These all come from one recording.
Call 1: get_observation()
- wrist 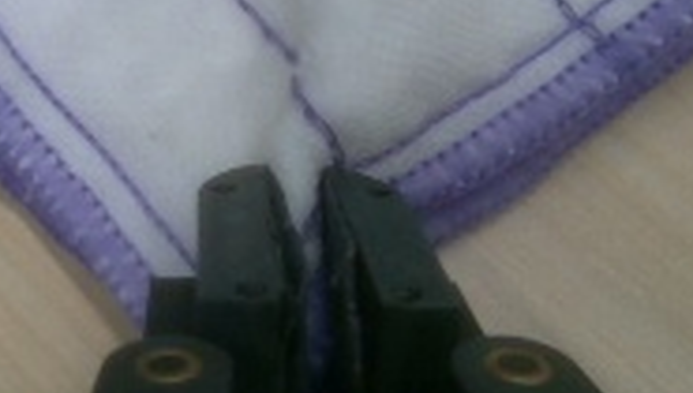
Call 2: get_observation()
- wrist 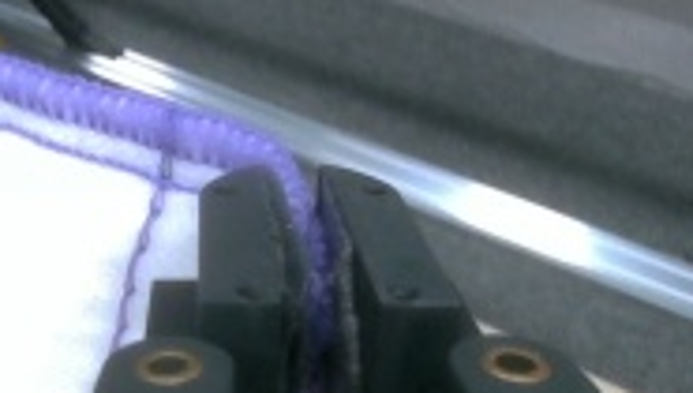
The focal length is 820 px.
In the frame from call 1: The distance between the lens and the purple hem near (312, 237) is 9.6 centimetres.
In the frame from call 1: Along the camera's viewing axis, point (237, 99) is 10.6 centimetres out.
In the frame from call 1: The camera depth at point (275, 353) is 7.6 centimetres.
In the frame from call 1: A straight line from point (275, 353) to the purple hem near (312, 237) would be 2.3 centimetres long.
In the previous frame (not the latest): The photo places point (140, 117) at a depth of 10.2 centimetres.
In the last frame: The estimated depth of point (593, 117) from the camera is 143.7 centimetres.
